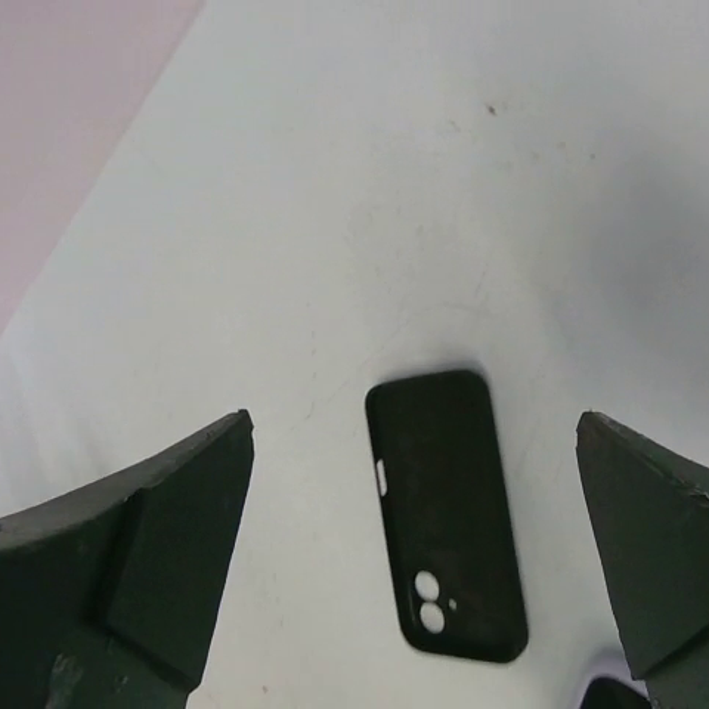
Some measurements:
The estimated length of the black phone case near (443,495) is six inches.
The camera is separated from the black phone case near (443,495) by twelve inches.
